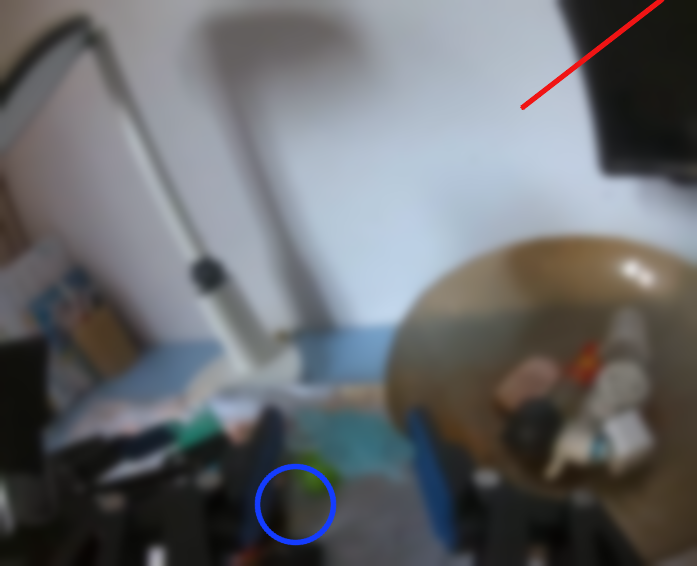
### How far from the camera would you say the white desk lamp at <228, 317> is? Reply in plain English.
328 mm or so.

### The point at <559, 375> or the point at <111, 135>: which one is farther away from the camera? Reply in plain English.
I'd go with the point at <111, 135>.

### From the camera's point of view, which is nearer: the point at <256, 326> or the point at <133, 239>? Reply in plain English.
The point at <256, 326> is nearer the lens.

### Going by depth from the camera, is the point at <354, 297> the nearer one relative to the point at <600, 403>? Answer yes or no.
no

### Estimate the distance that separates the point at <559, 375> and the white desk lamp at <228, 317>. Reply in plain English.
Estimated: 311 mm.

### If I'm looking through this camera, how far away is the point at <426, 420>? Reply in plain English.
99 mm, roughly.

